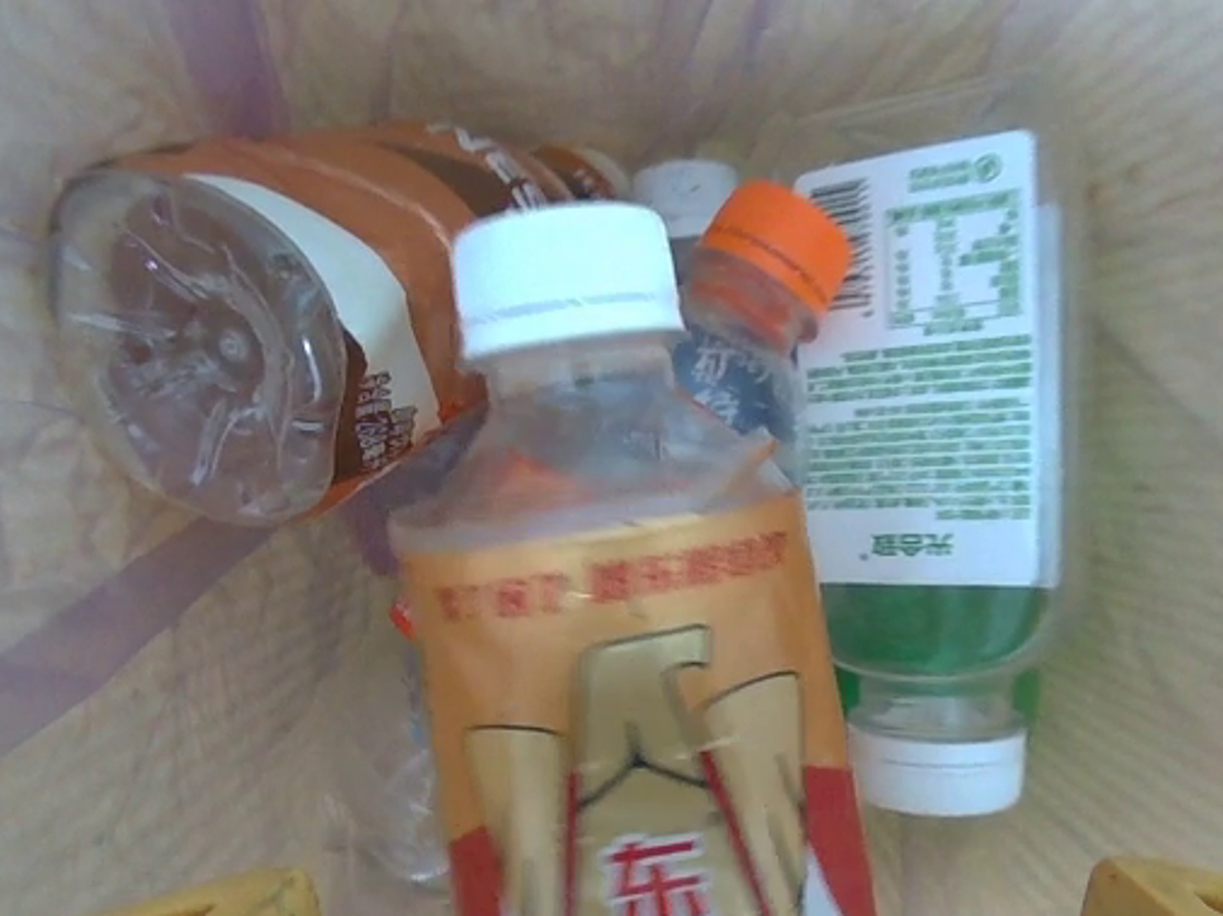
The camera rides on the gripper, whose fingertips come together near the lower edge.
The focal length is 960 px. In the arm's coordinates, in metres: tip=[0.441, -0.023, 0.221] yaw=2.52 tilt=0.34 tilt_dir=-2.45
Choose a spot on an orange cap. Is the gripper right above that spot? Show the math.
Orange cap: pixel (769, 228)
Where the gripper would land: (691, 863)
Offset right in the picture ≈ 0.025 m
Offset up in the picture ≈ 0.087 m
Picture right, in the arm's axes = (cos(yaw), sin(yaw)) = (cos(2.52), sin(2.52)) = (-0.813, 0.582)
Picture up, in the arm's axes = (-sin(yaw), cos(yaw)) = (-0.582, -0.813)
Move = offset right · picture right + offset up · picture up = 0.025 · (-0.813, 0.582) + 0.087 · (-0.582, -0.813) = (-0.071, -0.056) m
New position = tip + move = (0.441, -0.023) + (-0.071, -0.056) = (0.370, -0.079) m
Distance to move = √((-0.071)² + (-0.056)²) = 0.090 m
Lined up (within 0.02 m)? 0.090 ≥ 0.02, so no
